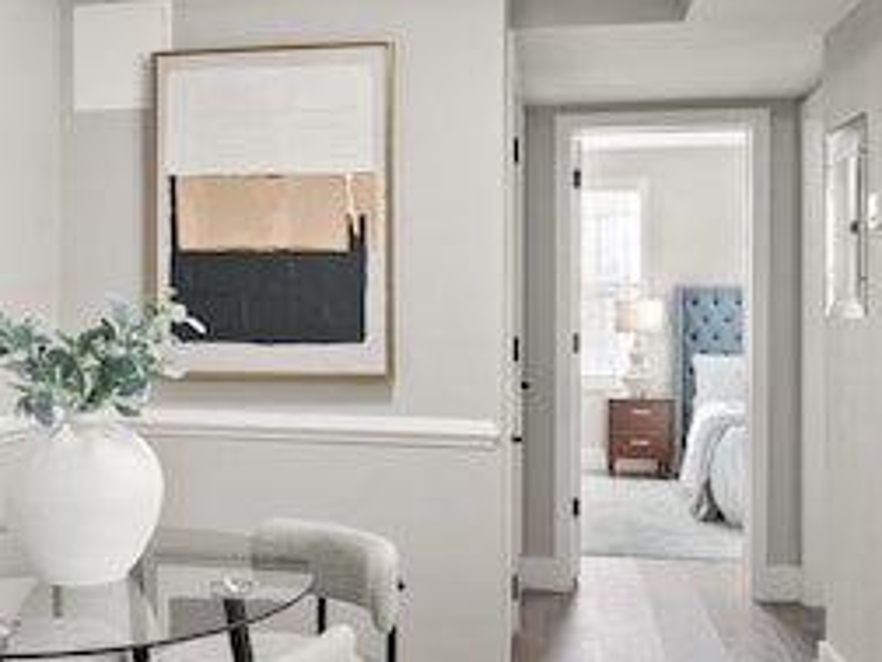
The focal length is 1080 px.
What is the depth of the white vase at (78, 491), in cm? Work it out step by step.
Edge pixels: (87, 414), (86, 589)
Real span ≈ 32.8 cm
Apparent span = √((87 − 86)² + (589 − 414)²) = 175 px
Depth = focal length × real span ÷ apparent span = 1080 × 32.8 ÷ 175 = 202.4 cm
